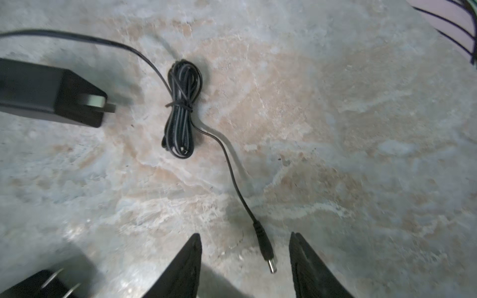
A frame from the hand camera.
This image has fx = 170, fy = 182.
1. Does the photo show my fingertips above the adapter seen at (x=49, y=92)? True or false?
False.
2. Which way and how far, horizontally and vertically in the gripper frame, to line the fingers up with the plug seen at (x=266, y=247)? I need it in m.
right 0.017 and down 0.031
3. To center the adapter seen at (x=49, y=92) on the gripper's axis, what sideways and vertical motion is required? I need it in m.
left 0.109 and up 0.070
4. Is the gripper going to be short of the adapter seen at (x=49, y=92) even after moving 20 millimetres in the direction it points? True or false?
True.
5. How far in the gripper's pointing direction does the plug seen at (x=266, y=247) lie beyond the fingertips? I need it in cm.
1.8
